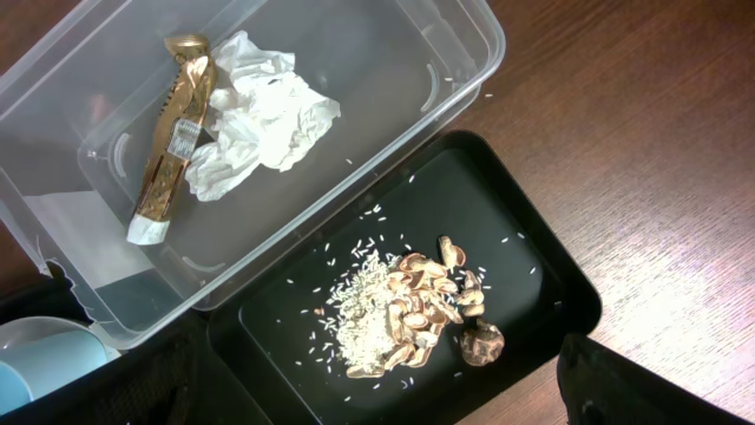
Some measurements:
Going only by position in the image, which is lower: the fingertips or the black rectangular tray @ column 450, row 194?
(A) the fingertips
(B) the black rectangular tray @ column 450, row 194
A
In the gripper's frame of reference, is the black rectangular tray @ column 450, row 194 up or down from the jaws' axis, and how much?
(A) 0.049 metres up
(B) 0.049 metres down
B
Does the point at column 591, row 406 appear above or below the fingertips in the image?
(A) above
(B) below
B
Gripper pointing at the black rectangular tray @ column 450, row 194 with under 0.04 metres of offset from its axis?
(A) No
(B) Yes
A
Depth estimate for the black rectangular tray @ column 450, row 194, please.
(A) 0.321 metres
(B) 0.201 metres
A
